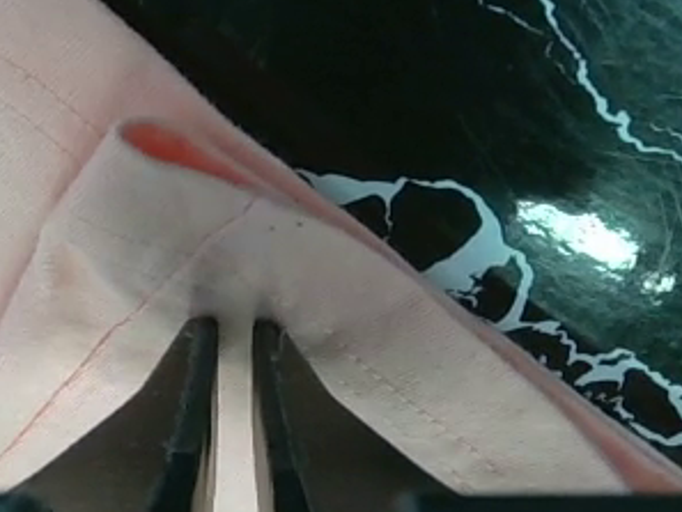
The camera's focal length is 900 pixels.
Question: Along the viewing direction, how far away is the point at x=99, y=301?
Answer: 15.9 cm

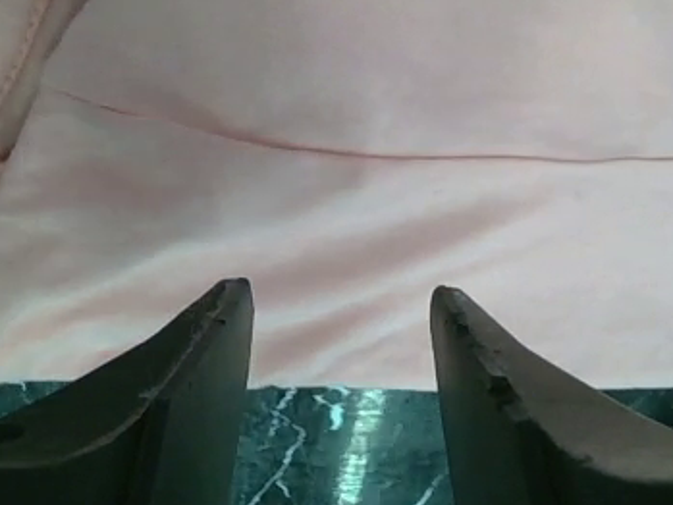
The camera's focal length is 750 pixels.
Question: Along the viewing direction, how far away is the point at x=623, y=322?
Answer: 26.2 cm

